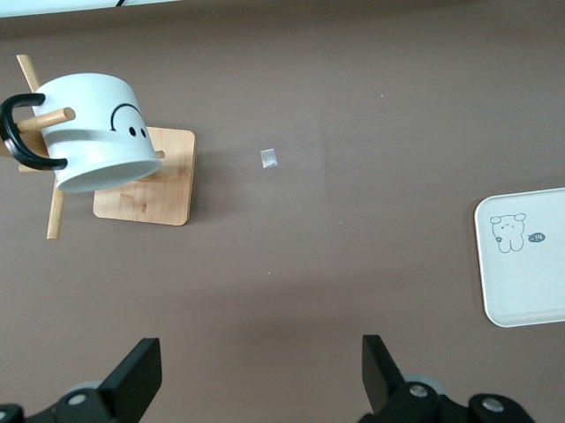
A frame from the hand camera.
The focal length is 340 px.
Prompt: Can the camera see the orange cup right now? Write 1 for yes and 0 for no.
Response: 0

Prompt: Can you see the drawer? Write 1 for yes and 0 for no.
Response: 0

Prompt: I need the actual distance from the surface at (471, 265) to the surface at (103, 214), not the on-screen one.
Response: Approximately 62.4 centimetres.

Prompt: How far is the cup from me, looking through this camera?
Response: Approximately 29.2 centimetres.

Prompt: Does the photo show a tiny pale scrap? Write 1 for yes and 0 for no.
Response: 1

